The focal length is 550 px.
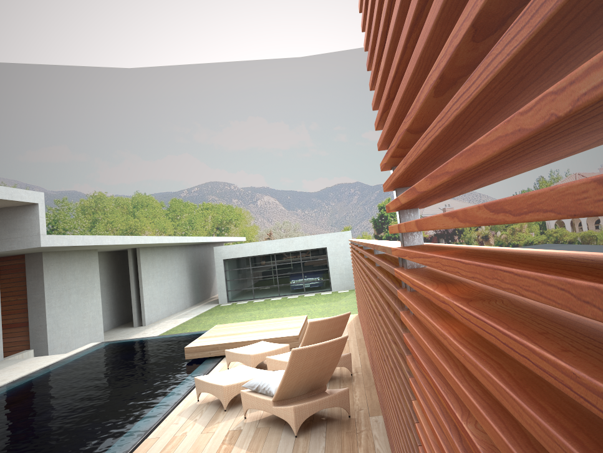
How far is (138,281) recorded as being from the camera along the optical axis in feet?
72.0

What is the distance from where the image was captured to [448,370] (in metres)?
1.27

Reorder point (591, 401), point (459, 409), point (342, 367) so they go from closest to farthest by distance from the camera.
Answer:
1. point (591, 401)
2. point (459, 409)
3. point (342, 367)

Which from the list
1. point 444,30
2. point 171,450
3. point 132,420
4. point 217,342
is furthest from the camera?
point 217,342

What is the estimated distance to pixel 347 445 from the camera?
16.5 feet

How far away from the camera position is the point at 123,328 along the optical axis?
21.4m

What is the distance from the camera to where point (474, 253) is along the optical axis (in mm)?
1114

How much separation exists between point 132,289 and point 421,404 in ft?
68.2

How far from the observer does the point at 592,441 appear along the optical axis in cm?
58

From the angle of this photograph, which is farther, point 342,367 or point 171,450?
point 342,367

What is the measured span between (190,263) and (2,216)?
55.4 ft

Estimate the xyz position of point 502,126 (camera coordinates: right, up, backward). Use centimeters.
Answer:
(23, 12, -63)

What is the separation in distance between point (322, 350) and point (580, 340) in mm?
5010

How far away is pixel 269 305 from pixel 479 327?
23.2 m

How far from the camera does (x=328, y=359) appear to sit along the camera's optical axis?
569 centimetres

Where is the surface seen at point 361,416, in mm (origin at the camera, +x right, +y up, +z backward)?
(610, -1904, -5761)

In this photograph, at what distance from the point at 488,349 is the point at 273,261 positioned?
2632 centimetres

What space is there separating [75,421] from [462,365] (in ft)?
22.0

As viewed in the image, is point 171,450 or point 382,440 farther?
point 171,450

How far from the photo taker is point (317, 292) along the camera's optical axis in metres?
26.9

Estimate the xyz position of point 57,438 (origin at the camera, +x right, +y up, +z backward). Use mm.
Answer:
(-2673, -2315, -6270)

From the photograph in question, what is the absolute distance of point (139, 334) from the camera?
18917 mm

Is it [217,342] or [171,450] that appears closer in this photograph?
[171,450]
